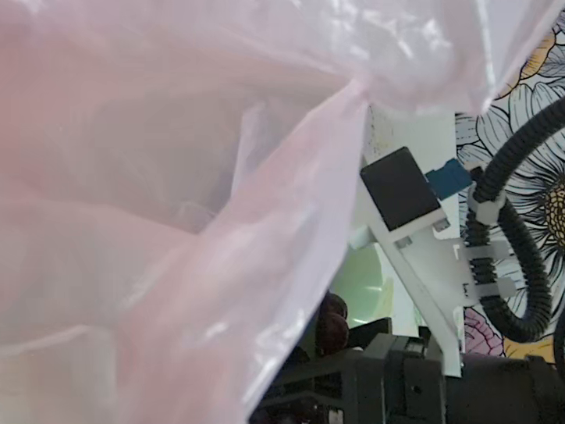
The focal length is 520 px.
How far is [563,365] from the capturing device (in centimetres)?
24.8

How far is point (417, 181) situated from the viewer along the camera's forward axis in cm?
24.9

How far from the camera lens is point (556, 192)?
0.794 m

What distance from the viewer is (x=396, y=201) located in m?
0.252

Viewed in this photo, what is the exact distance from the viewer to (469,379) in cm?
24.1

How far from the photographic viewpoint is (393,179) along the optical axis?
25.2cm

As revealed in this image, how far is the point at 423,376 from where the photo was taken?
0.731ft
